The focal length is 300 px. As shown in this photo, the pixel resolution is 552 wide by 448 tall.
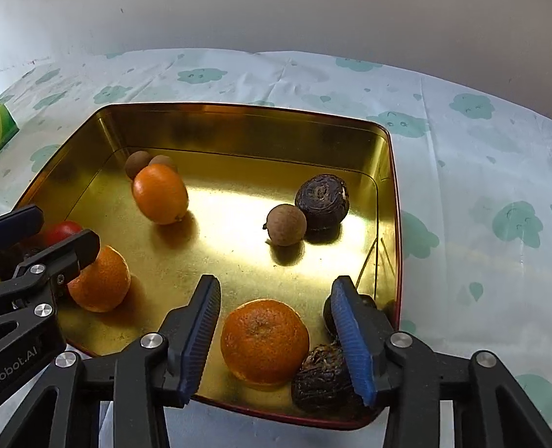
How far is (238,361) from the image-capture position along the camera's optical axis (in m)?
0.12

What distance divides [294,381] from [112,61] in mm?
531

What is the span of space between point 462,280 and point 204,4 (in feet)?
1.92

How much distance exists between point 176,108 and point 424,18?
41.7 cm

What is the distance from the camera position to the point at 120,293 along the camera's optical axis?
152mm

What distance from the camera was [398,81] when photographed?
31.6 centimetres

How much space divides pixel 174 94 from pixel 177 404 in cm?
33.3

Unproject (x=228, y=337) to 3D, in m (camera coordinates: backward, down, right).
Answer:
(-0.127, 0.051, -0.021)

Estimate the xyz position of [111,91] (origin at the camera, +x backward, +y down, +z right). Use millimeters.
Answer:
(-337, -178, -227)

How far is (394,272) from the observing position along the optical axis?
128mm

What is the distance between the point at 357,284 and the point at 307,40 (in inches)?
17.78

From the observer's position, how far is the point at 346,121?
0.19 metres

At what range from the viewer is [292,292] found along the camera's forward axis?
0.559 ft

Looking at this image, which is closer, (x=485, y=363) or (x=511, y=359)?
(x=485, y=363)

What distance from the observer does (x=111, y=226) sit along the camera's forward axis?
0.660 ft

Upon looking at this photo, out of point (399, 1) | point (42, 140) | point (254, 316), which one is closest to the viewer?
point (254, 316)

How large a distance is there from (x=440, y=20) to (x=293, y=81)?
0.959 feet

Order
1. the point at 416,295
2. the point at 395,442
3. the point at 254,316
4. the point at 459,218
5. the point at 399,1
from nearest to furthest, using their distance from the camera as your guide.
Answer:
the point at 395,442
the point at 254,316
the point at 416,295
the point at 459,218
the point at 399,1

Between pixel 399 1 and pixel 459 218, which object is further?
pixel 399 1

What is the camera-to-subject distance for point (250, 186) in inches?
8.63

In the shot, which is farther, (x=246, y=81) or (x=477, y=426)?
(x=246, y=81)

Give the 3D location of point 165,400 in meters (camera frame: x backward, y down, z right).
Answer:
(-0.066, 0.047, -0.029)

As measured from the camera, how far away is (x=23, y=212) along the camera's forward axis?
132mm
